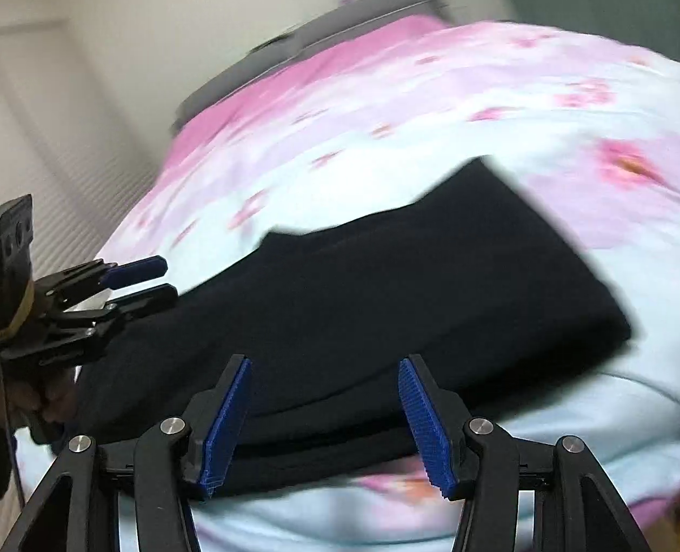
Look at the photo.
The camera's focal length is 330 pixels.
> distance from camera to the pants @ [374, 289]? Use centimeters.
About 24.8 centimeters
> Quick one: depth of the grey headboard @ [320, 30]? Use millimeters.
About 1643 millimeters
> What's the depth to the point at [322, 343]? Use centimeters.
About 23.2 centimeters
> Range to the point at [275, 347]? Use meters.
About 0.251 meters
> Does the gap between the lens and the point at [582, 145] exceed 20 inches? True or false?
False
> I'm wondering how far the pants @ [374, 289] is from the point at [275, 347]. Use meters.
About 0.087 meters
